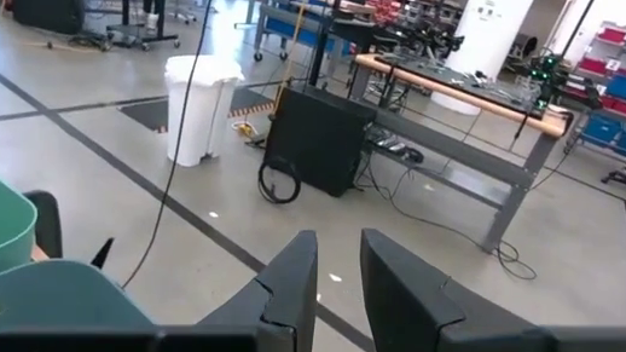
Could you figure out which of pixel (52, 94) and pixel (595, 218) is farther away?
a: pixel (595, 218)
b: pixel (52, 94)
a
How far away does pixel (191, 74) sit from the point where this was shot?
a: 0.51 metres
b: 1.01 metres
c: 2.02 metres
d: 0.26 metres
c
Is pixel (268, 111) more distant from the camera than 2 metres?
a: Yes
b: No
a
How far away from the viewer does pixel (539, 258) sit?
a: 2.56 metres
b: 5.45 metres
a
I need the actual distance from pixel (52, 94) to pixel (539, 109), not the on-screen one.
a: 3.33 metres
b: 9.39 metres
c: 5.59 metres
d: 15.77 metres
a
